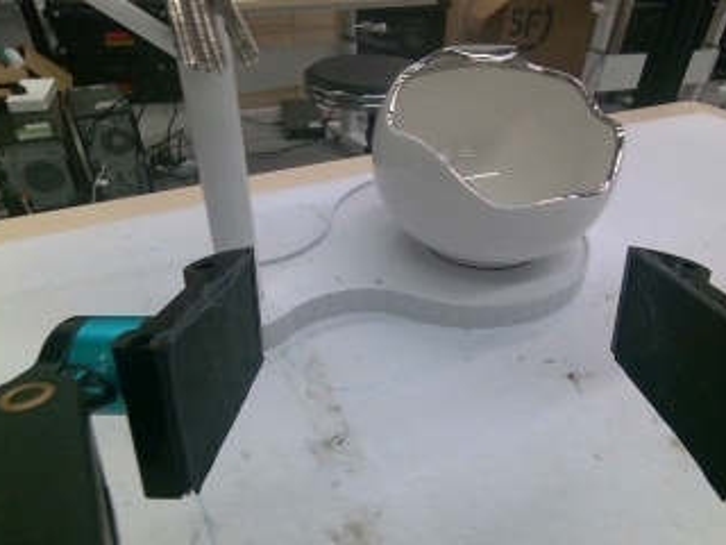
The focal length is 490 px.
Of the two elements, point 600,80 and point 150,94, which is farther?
point 150,94

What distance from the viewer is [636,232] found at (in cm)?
34.6

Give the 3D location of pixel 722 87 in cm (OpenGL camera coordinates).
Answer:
(242.7, 124.9, -314.3)

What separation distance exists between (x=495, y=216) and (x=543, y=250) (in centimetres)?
4.2

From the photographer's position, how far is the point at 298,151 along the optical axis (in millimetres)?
2150

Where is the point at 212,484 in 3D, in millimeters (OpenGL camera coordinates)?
(-57, -80, -190)

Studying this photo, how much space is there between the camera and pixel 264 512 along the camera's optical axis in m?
0.18

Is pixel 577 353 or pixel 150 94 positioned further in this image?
pixel 150 94

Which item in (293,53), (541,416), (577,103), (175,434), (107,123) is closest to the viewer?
(175,434)

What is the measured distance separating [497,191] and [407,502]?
0.675 feet

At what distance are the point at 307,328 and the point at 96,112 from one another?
148.5 cm

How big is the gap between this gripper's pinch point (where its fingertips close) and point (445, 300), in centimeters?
15.0

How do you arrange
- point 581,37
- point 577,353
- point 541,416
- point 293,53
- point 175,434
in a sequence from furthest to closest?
point 581,37, point 293,53, point 577,353, point 541,416, point 175,434

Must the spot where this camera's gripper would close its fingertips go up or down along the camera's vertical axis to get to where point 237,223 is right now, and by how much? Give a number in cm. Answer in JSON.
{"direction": "up", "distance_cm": 3.0}

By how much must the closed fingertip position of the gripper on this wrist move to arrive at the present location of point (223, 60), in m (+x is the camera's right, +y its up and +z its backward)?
(-0.065, 0.080, -0.060)

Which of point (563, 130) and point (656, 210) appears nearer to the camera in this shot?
point (563, 130)

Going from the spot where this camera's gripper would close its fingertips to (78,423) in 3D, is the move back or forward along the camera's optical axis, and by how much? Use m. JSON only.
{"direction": "back", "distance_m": 0.054}

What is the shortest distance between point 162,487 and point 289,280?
0.20 metres

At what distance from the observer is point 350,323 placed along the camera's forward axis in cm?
26.4

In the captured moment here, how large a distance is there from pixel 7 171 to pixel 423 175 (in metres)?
1.36

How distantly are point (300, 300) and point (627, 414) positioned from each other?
16.6 cm

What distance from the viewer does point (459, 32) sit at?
101.13 inches

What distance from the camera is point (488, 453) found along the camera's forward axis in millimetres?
200

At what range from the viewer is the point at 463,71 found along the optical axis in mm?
287

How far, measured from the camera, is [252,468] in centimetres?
19.5

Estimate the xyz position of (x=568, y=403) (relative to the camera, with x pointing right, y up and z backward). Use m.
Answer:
(0.095, -0.060, -0.221)

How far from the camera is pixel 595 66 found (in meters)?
2.16
